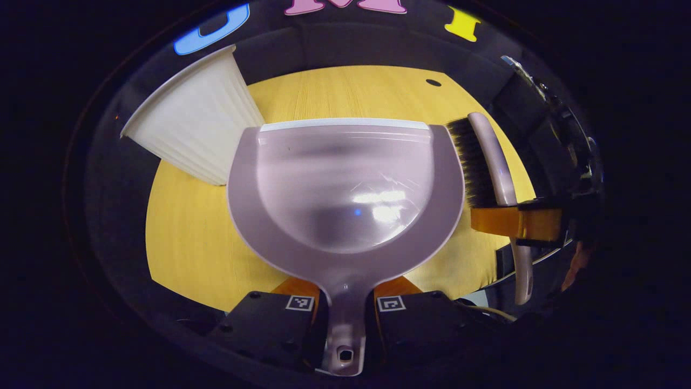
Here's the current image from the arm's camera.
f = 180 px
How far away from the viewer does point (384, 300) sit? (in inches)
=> Around 2.9 inches
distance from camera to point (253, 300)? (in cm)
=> Around 6.7 centimetres
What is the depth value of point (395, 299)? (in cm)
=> Around 7.3 centimetres
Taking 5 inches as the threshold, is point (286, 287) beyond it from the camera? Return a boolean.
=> False
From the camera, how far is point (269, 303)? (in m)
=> Around 0.068 metres
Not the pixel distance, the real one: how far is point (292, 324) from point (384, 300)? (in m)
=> Around 0.048 metres
